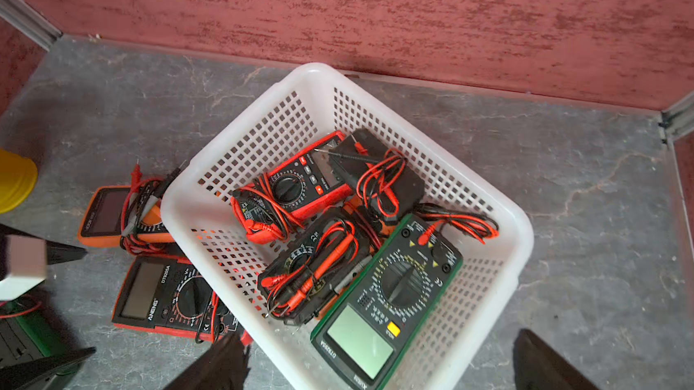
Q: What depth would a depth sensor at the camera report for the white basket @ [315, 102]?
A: roughly 0.397 m
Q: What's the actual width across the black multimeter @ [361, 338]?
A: roughly 0.079 m
